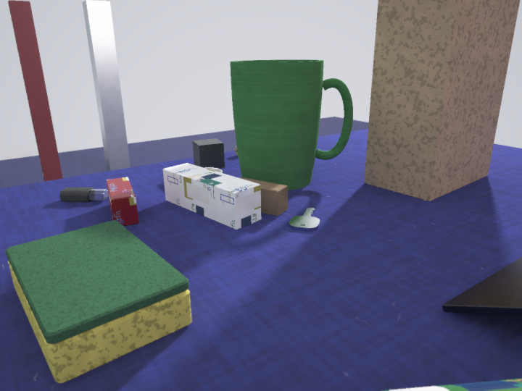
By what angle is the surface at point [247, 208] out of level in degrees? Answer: 90 degrees
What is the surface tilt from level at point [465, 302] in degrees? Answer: 28 degrees
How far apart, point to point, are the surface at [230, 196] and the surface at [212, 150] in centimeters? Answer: 19 cm
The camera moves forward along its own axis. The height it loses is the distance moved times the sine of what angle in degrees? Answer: 20 degrees
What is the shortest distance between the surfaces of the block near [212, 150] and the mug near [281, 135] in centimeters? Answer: 4 cm
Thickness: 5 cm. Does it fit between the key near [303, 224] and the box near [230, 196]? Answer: no
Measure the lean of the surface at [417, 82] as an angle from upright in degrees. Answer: 0 degrees
